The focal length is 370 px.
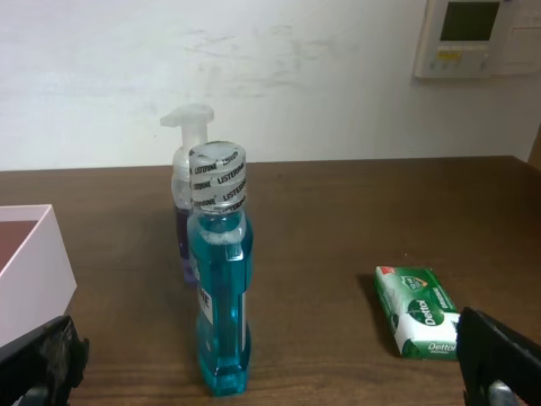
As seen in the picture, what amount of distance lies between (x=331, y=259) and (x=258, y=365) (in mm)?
157

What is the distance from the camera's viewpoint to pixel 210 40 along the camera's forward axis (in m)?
0.537

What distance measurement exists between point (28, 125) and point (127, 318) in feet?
1.359

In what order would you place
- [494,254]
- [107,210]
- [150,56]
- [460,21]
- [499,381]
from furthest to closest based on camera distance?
[460,21], [150,56], [107,210], [494,254], [499,381]

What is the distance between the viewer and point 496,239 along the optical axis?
454mm

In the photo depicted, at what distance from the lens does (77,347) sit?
0.299 ft

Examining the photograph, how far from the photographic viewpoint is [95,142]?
584mm

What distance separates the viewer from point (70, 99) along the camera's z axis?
0.546 m

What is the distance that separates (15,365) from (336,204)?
1.543 ft

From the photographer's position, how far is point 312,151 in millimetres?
652

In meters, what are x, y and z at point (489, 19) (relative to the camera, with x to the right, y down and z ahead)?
(0.342, -0.286, 0.583)

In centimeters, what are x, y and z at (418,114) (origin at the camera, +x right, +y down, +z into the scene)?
(25.8, -15.5, 65.0)

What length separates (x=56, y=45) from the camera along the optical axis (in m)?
0.507

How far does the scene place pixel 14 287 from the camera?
0.241 meters

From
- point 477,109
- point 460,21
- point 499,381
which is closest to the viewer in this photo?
point 499,381

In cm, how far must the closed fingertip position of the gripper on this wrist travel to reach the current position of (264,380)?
20.2

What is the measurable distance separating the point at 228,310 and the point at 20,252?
158mm

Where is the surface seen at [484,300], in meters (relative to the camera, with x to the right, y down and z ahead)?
(0.205, 0.094, 0.359)

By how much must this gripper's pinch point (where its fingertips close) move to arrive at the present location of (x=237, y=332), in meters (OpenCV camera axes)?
(-0.017, 0.049, 0.142)

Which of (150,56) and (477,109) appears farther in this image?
(477,109)

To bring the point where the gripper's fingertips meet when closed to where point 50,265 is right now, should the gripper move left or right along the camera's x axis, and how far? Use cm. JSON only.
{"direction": "left", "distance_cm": 18.0}

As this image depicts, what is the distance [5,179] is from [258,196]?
1.322 feet

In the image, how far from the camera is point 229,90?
57.8cm

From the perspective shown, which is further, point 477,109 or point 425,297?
point 477,109

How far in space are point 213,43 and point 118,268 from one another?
0.355 m

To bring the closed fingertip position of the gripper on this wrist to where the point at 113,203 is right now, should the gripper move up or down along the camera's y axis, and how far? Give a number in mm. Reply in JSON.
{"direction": "up", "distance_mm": 34}

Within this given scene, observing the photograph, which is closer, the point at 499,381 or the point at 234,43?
the point at 499,381
